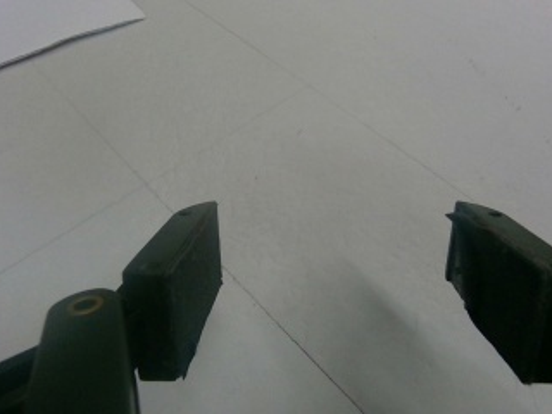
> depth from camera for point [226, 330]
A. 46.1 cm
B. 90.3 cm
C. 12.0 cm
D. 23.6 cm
C
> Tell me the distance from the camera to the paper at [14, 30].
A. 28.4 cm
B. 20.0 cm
B
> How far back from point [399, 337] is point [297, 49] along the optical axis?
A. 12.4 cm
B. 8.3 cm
B
